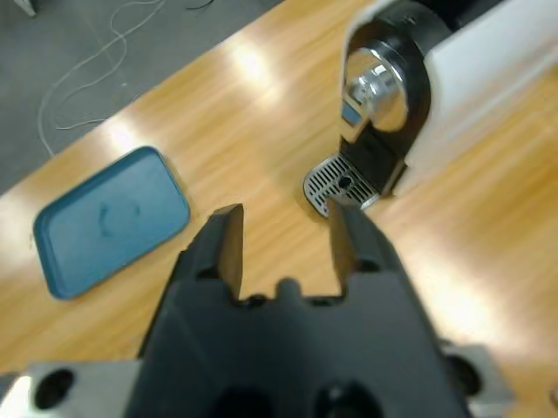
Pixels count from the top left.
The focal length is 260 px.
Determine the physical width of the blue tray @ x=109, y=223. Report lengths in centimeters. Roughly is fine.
24
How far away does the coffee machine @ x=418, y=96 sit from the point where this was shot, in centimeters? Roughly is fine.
18
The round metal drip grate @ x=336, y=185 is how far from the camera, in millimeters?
339
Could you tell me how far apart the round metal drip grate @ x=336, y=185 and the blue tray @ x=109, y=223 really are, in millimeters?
348
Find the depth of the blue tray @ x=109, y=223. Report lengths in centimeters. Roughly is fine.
40
